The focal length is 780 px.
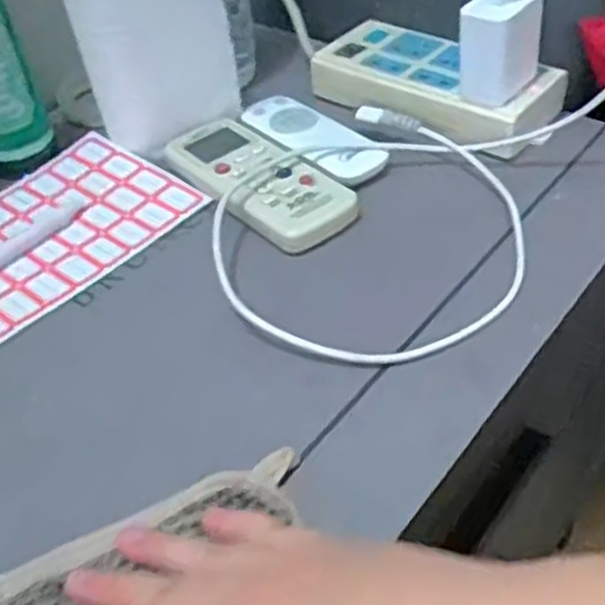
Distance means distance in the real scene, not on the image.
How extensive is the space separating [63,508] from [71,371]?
0.07 metres

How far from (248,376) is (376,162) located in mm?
171

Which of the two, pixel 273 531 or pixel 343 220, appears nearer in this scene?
pixel 273 531

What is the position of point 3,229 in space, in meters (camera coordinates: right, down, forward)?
(-0.177, -0.044, 0.480)

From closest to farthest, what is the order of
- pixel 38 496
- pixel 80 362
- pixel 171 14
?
1. pixel 38 496
2. pixel 80 362
3. pixel 171 14

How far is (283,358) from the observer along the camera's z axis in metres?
0.39

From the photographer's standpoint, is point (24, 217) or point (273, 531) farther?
point (24, 217)

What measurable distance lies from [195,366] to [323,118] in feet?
0.66

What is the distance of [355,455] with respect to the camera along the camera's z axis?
1.187 ft

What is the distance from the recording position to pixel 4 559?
13.06 inches

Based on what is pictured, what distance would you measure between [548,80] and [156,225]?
262 mm

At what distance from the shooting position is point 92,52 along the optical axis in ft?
1.57

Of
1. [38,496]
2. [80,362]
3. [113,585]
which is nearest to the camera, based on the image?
[113,585]

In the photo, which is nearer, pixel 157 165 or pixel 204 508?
pixel 204 508

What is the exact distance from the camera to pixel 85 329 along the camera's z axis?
0.42 meters

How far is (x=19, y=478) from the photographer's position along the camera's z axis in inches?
14.25

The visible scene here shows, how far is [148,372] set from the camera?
399 millimetres

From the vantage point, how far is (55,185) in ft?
1.65

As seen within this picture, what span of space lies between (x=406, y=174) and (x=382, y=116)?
0.05 meters

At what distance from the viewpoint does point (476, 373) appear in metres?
0.37

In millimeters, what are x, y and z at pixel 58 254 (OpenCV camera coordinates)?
(-139, -27, 457)

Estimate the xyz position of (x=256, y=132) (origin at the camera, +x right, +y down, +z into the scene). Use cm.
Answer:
(-3.0, -11.1, 51.2)

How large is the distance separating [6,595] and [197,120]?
1.039 feet
